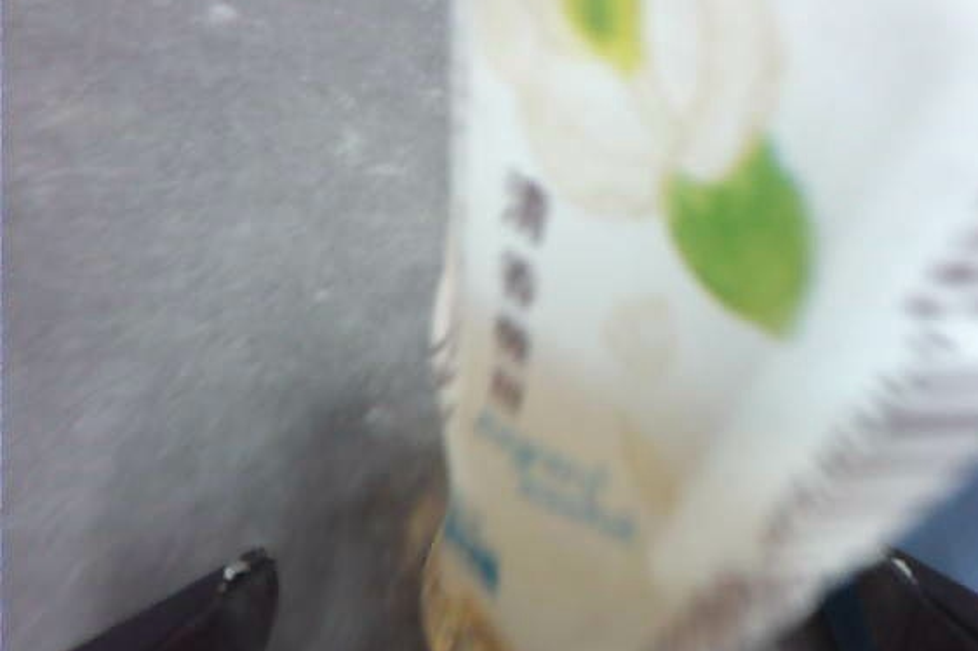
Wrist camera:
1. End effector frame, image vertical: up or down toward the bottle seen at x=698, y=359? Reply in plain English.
In the camera picture, the vertical way to aim at the bottle seen at x=698, y=359 is up.
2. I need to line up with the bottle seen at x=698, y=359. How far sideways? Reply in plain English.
The horizontal offset in the image from the tool tip to the bottle seen at x=698, y=359 is 1.0 centimetres to the right.
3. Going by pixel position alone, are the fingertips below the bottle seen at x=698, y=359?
Yes.
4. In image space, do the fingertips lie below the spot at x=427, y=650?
No.
